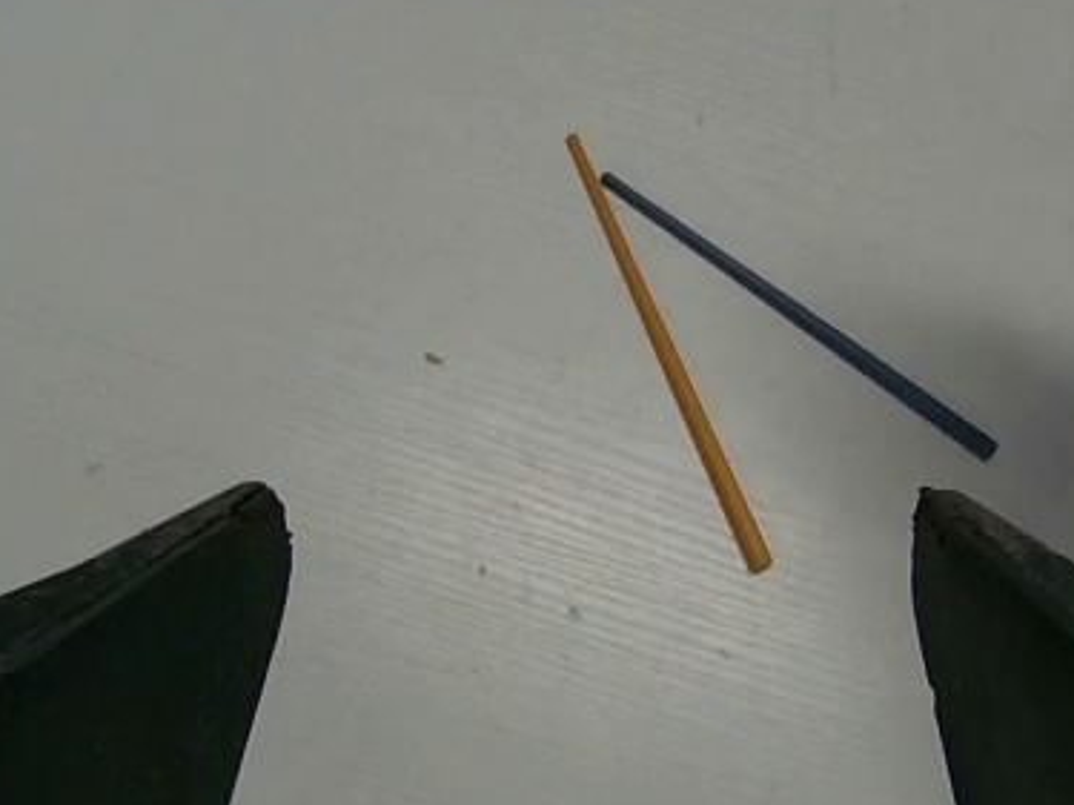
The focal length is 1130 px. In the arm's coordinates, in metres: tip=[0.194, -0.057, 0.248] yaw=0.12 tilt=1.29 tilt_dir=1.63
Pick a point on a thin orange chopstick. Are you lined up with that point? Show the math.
Thin orange chopstick: at (743, 519)
Where the gripper would land if lowered vertically: (475, 714)
Error right in the image ≈ 0.091 m
Error up in the image ≈ 0.069 m
Image right, in the arm's axes = (cos(yaw), sin(yaw)) = (cos(0.12), sin(0.12)) = (0.993, 0.120)
Image up, in the arm's axes = (-sin(yaw), cos(yaw)) = (-0.120, 0.993)
Move = error right × image right + error up × image up = 0.091 × (0.993, 0.120) + 0.069 × (-0.120, 0.993) = (0.082, 0.079) m
Goal = tip + move = (0.194, -0.057) + (0.082, 0.079) = (0.276, 0.022) m
Length of the move = √(0.082² + 0.079²) = 0.114 m
Lined up (within 0.02 m)? 0.114 ≥ 0.02, so no
